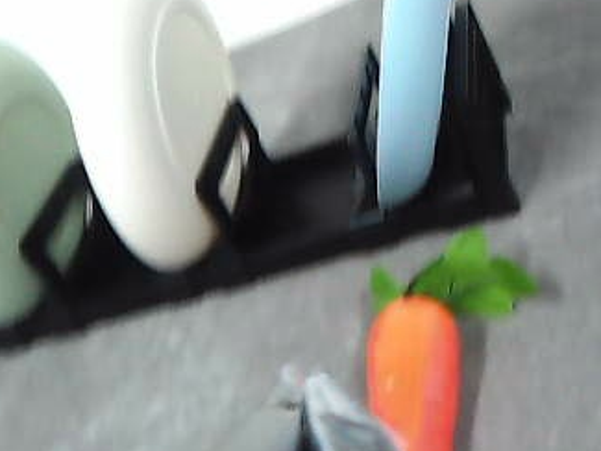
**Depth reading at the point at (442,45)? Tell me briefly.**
Roughly 37.3 cm from the viewpoint.

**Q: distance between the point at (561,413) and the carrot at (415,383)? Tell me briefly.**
Looks like 6.0 cm.

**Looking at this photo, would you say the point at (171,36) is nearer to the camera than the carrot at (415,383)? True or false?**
False.

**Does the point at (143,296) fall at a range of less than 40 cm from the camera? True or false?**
False.

